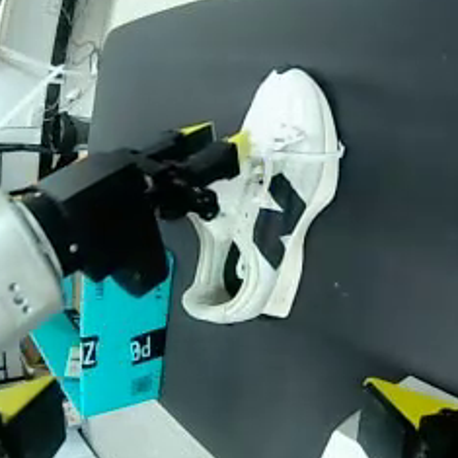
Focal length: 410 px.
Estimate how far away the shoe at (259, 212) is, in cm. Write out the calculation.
True size ≈ 27.6 cm
Edges: (217, 322), (311, 78)
Size in pixels = √((311 − 217)² + (322 − 78)²) = 261 px
Depth = focal length × true size ÷ size in pixels = 410 × 27.6 ÷ 261 = 43.4 cm
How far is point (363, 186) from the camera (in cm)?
39.4
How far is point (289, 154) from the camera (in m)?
0.40
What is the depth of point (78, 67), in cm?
287.7
